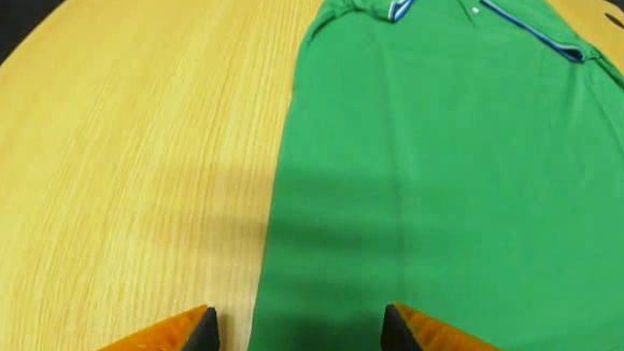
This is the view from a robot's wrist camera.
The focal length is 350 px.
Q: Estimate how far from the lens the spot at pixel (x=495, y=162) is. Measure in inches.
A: Roughly 8.3in.
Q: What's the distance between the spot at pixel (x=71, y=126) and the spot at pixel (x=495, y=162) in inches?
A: Roughly 12.4in.
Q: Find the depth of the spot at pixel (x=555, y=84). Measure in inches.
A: Roughly 10.3in.
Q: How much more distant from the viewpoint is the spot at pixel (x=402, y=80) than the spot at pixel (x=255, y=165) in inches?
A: Roughly 1.7in.
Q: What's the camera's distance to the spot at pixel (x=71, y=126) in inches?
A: Roughly 8.7in.
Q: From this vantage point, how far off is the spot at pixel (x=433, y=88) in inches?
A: Roughly 9.7in.
